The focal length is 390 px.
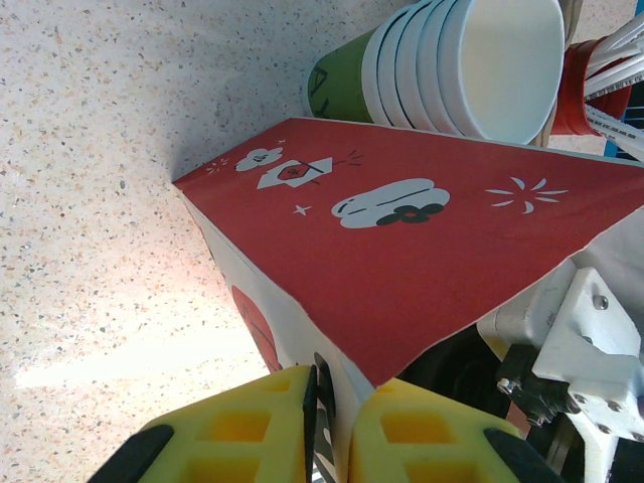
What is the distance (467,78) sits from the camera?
0.190 metres

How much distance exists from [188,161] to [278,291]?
211mm

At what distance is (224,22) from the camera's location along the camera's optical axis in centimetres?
28.2

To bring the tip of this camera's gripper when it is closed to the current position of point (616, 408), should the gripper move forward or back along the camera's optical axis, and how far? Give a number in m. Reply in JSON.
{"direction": "forward", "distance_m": 0.018}

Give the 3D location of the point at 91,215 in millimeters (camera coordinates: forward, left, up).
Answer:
(262, 155, 17)

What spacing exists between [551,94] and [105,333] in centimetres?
33.1

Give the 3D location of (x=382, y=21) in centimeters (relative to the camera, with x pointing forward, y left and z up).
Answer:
(35.5, -5.6, 20.0)

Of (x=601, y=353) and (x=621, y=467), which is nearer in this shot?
(x=601, y=353)

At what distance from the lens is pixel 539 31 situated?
21.7 cm

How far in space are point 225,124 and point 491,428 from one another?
283 mm

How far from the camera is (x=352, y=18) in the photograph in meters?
0.338

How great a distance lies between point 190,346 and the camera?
0.319 meters

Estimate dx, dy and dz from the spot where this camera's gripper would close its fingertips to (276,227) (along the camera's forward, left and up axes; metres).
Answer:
(0.051, 0.018, 0.039)

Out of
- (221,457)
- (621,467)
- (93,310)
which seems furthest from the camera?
(93,310)

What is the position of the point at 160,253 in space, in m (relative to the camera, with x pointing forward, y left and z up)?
(0.291, 0.120, -0.009)

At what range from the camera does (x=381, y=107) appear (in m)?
0.238

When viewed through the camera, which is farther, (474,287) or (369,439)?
(474,287)

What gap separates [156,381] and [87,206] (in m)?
0.146

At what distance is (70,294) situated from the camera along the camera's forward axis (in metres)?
0.264

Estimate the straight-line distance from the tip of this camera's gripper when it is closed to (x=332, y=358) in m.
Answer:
0.015

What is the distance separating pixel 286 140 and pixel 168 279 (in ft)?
0.462

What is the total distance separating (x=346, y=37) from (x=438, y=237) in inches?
11.58

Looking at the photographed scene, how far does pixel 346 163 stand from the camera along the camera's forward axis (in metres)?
0.175

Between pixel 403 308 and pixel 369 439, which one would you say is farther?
pixel 403 308

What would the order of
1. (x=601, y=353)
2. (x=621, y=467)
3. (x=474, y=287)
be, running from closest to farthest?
(x=474, y=287) < (x=601, y=353) < (x=621, y=467)

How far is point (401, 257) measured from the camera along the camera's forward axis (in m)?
0.102

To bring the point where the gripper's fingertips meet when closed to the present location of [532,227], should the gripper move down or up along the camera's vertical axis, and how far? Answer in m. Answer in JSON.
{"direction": "up", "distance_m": 0.037}
